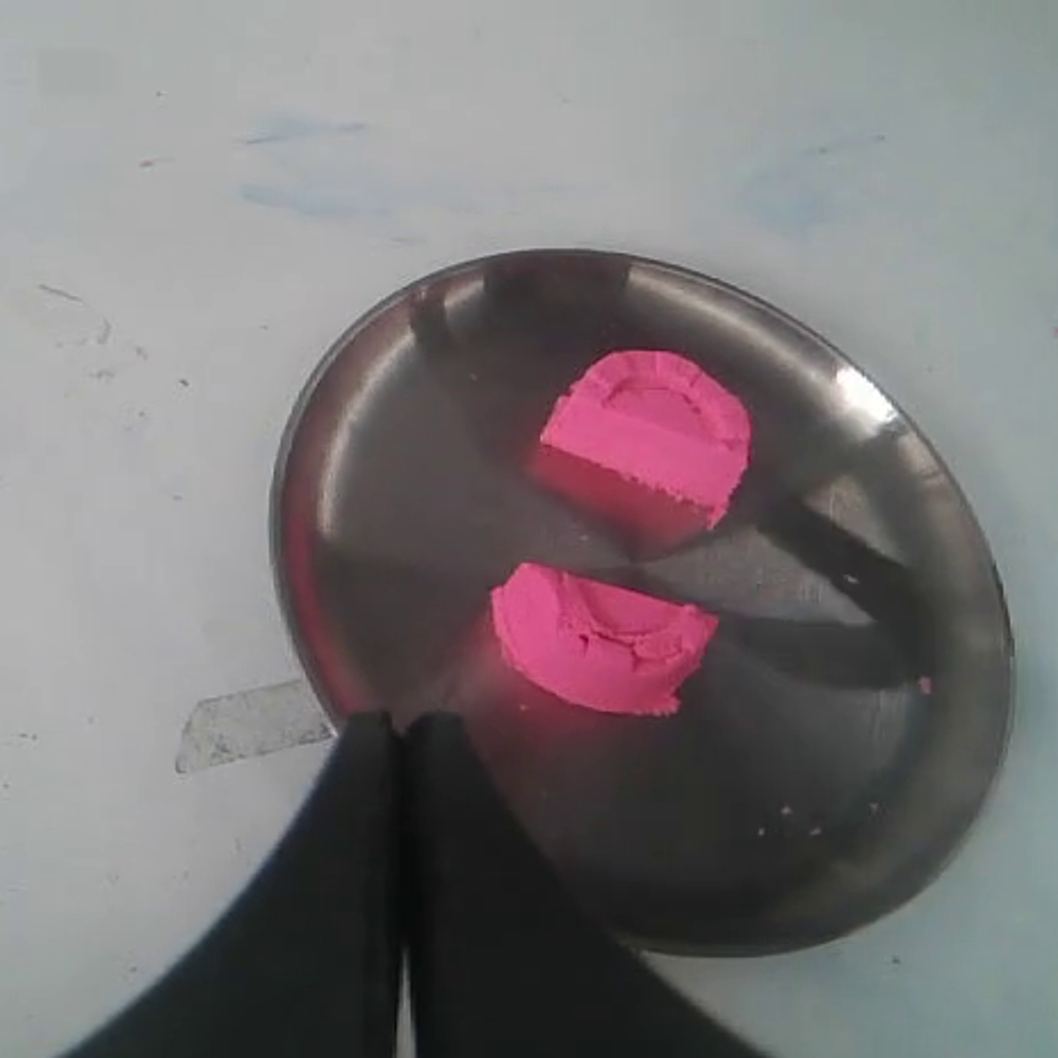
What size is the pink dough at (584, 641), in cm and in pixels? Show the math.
Actual size ≈ 6.4 cm
Edge pixels: (493, 617), (694, 671)
Apparent size = √((694 − 493)² + (671 − 617)²) = 208 px
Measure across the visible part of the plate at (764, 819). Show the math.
Actual size ≈ 25.8 cm
Edge pixels: (333, 344), (971, 825)
Apparent size = √((971 − 333)² + (825 − 344)²) = 799 px
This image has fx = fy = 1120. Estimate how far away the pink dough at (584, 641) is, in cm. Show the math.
Depth = focal length × actual size ÷ apparent size = 1120 × 6.4 ÷ 208 = 34.5 cm
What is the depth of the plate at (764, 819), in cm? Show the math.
Depth = focal length × actual size ÷ apparent size = 1120 × 25.8 ÷ 799 = 36.2 cm
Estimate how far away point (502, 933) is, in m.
0.08
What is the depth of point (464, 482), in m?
0.39
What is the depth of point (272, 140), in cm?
46.4
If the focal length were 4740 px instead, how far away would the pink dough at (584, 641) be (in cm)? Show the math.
Depth = focal length × actual size ÷ apparent size = 4740 × 6.4 ÷ 208 = 145.8 cm
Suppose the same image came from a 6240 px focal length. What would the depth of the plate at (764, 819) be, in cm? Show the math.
Depth = focal length × actual size ÷ apparent size = 6240 × 25.8 ÷ 799 = 201.5 cm
